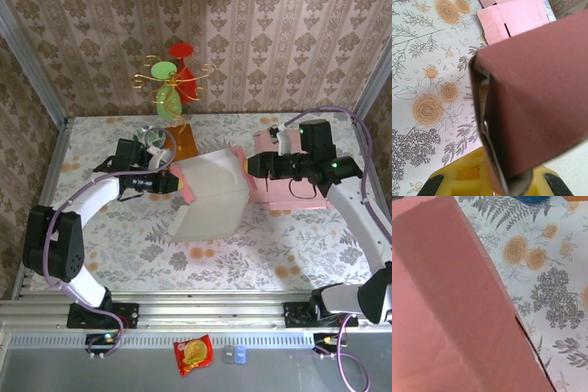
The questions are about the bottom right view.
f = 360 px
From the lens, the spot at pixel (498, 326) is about 117mm away.
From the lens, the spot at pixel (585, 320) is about 382mm away.
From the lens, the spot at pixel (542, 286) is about 434mm away.
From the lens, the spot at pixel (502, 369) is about 110mm away.
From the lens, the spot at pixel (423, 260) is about 92mm away.
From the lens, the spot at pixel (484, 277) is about 119mm away.
